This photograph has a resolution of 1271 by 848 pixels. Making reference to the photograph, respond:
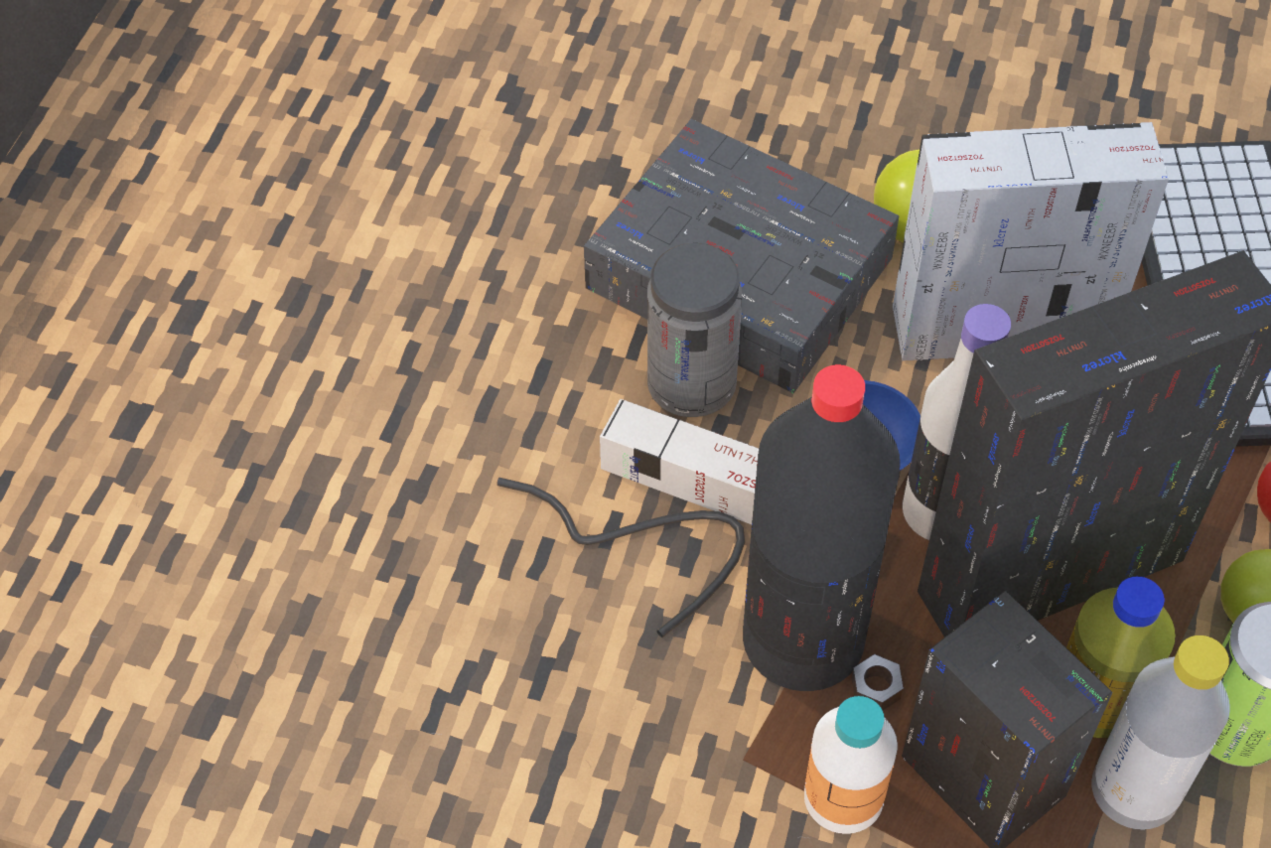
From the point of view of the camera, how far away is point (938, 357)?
1520 mm

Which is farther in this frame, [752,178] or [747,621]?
[752,178]

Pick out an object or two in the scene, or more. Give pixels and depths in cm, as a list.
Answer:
- bottle [1122,639]: 124.8 cm

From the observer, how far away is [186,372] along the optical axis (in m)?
1.520

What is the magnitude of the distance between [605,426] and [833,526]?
0.304 metres

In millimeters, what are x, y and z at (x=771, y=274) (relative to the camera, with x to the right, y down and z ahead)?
(106, -117, 1502)

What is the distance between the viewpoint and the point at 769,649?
1329 mm

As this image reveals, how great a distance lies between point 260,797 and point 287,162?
581mm

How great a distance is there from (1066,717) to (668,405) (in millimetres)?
436

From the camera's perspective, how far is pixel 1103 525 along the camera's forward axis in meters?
1.303

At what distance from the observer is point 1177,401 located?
3.926 ft

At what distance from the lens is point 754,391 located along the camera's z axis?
1.507 m

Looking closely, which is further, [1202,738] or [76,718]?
[76,718]

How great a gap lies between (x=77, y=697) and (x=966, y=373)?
0.660 m

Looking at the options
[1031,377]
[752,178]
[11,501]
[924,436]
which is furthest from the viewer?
[752,178]

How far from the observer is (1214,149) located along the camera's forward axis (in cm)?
162.1

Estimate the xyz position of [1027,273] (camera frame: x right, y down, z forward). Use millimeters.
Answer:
(292, -112, 1437)

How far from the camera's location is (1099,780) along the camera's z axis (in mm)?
1296
